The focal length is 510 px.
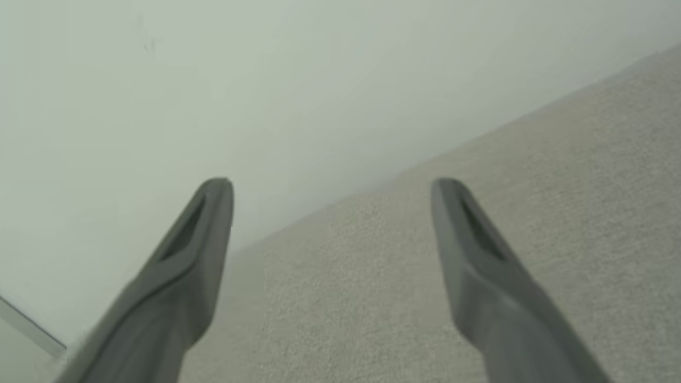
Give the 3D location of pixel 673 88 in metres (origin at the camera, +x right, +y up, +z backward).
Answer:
(0.231, 0.072, -0.346)

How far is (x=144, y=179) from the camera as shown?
76.9 cm

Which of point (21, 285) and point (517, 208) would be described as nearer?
point (517, 208)

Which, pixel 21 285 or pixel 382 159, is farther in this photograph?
pixel 21 285

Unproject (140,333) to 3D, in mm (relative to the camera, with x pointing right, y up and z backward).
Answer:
(-29, -20, -73)

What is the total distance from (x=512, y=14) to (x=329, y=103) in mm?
238

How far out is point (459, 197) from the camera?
3.86 inches

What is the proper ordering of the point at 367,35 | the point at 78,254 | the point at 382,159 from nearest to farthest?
the point at 367,35 < the point at 382,159 < the point at 78,254

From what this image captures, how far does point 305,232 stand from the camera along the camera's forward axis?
520mm

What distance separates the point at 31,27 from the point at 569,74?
2.263 ft

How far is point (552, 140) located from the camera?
0.381 metres

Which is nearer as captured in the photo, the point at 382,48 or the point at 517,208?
the point at 517,208

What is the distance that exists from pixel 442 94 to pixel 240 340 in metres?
0.371

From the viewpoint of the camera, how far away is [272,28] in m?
0.595

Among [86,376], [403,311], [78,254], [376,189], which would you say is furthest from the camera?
[78,254]

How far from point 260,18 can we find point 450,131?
274 millimetres

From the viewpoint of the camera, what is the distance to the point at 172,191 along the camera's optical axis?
30.44 inches

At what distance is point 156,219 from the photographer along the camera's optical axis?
32.01 inches

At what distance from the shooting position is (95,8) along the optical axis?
2.031ft

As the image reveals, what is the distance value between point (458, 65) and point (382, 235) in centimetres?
27.1

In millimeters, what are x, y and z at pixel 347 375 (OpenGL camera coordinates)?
(4, -114, -318)

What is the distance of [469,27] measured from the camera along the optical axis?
0.559m

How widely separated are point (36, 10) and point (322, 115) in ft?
1.321
